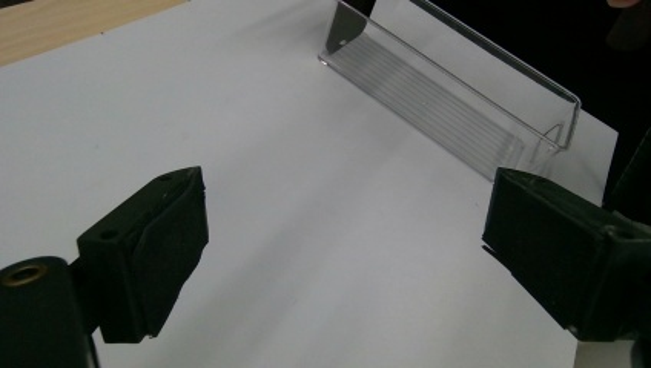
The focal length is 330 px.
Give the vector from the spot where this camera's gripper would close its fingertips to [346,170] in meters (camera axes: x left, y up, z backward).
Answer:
(-0.009, 0.014, -0.193)

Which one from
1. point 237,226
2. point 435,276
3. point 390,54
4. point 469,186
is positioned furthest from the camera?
point 390,54

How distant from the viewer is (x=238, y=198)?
0.858ft

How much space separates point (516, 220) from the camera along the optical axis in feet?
0.289

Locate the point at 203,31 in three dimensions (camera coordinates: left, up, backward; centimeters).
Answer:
(13.0, 16.3, -35.2)

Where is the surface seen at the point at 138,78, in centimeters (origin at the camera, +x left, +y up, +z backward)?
(16.8, 9.5, -29.8)

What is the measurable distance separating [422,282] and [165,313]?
0.230m

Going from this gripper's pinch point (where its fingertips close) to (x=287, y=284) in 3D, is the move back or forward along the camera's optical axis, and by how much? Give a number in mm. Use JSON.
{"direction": "forward", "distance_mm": 125}

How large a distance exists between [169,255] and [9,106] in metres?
0.282

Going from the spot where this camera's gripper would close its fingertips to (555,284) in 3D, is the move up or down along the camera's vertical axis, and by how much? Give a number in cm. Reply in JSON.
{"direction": "down", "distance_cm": 2.1}

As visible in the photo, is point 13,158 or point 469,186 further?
point 469,186

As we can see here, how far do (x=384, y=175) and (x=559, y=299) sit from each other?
0.790 ft

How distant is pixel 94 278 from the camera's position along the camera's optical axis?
6.1 centimetres

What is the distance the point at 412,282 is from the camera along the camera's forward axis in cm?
26.3

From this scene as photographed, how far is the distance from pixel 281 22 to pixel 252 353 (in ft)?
1.166

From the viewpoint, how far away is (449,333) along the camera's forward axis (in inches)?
9.81

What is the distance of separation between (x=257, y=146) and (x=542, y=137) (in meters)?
0.250

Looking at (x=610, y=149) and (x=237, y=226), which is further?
(x=610, y=149)

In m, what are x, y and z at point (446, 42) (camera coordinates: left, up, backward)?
(-0.173, 0.205, -0.478)

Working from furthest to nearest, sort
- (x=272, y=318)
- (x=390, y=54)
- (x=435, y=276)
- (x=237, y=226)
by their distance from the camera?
1. (x=390, y=54)
2. (x=435, y=276)
3. (x=237, y=226)
4. (x=272, y=318)

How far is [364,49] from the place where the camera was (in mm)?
410

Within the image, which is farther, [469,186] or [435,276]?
[469,186]

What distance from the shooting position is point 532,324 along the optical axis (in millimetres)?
272

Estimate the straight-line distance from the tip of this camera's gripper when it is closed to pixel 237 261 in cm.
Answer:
15.3

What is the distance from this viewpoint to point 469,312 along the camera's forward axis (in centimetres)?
26.3

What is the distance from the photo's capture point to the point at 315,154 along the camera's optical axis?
1.002 feet

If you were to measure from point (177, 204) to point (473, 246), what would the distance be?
283 mm
